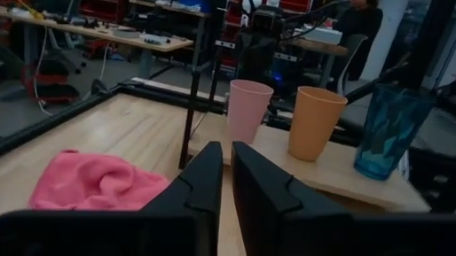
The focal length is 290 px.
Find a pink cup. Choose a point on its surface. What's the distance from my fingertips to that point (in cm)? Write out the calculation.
Where the fingertips would meet: at (231, 158), depth ≈ 11.0 cm
Pink cup: at (250, 93), depth ≈ 50.3 cm
Ahead = object depth − fingertip depth = 50.3 − 11.0 = 39.3 cm
Right of the fingertips ≈ 7.1 cm
Down from the fingertips ≈ -4.5 cm
Straight-line distance = √(ahead² + right² + down²) = √(39.3² + 7.1² + (-4.5)²) = 40.2 cm
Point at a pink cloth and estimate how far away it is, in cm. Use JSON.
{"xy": [97, 182], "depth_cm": 40.3}
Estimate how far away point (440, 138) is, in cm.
334.5
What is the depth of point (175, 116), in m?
0.739
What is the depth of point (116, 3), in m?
3.928
